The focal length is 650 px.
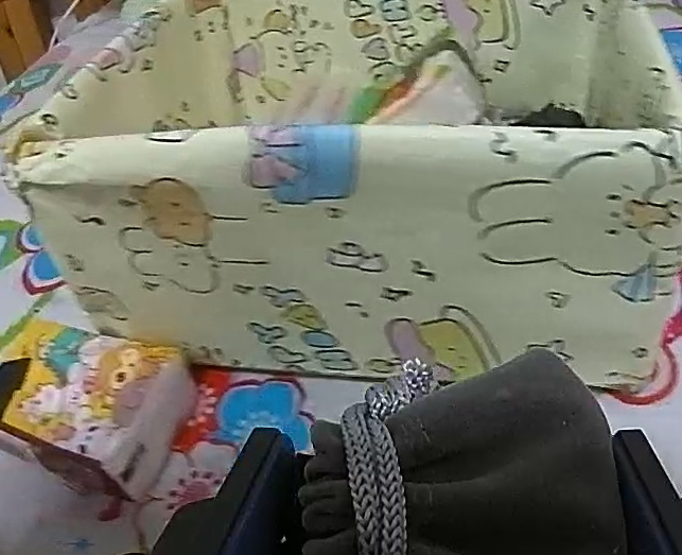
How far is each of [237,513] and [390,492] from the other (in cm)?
2.3

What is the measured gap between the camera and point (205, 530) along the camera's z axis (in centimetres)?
8.9

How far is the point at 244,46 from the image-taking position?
0.30 meters

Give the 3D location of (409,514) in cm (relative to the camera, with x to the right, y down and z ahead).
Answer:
(1.0, 3.6, 9.4)

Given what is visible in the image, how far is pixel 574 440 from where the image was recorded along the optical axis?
99 millimetres

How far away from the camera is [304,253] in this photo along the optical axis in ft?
0.58

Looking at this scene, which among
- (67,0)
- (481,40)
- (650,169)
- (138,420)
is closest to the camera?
(650,169)

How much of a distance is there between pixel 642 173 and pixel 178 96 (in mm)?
197

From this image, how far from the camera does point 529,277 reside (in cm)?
16.5

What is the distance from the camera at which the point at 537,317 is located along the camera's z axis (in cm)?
17.5

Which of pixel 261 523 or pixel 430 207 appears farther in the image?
pixel 430 207

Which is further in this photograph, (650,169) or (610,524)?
(650,169)

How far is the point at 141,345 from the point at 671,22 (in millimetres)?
418

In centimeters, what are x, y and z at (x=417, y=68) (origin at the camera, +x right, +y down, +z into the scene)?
(2.6, -7.4, 22.4)

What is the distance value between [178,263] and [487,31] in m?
0.17

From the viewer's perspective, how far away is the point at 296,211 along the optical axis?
165 mm

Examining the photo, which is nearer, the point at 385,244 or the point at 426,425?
the point at 426,425

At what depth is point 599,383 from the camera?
0.627 feet

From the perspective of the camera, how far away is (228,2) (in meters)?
0.28

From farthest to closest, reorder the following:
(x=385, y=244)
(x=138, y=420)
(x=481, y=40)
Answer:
(x=481, y=40) > (x=138, y=420) > (x=385, y=244)

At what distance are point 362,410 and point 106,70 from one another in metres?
0.17

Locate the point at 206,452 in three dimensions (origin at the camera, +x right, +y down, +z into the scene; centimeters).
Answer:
(-4.6, 5.8, 21.1)
